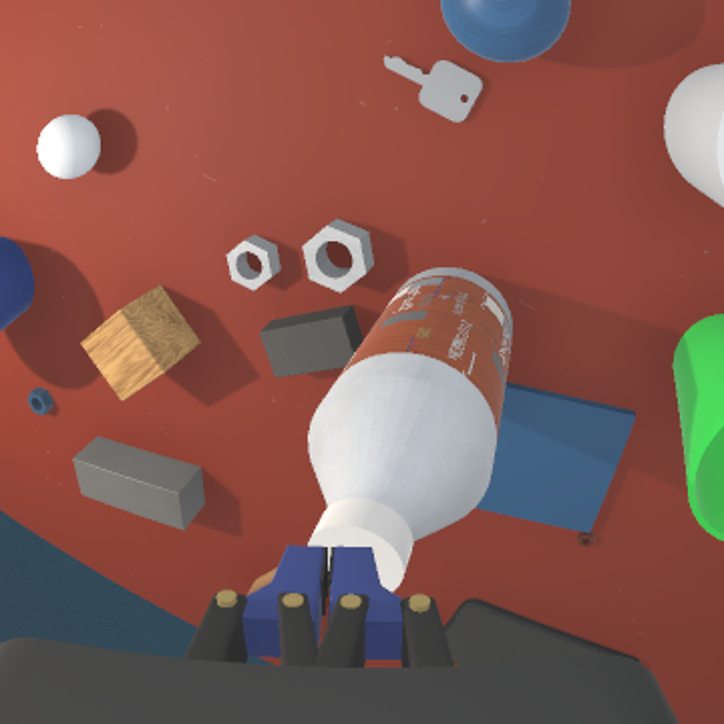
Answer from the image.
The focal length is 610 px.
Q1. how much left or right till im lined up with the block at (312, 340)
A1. left: 2.1 centimetres

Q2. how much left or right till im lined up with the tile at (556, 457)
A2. right: 11.9 centimetres

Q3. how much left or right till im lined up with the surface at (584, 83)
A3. right: 11.3 centimetres

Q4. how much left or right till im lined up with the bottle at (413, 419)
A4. right: 2.5 centimetres

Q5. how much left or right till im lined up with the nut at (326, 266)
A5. left: 1.3 centimetres

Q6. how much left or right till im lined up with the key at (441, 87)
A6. right: 4.5 centimetres

